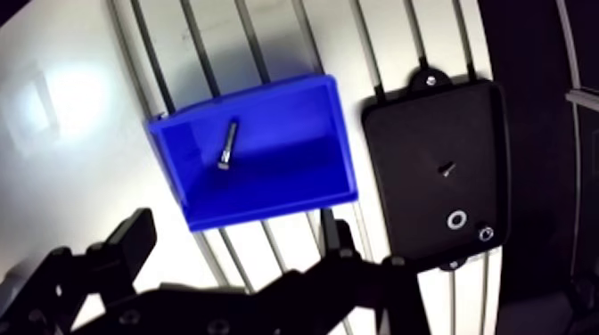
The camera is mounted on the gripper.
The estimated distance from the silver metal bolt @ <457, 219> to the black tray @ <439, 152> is 3.4 in.
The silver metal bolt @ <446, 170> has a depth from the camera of 12.9 in.
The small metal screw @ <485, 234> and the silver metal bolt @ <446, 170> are 4.3 in apart.
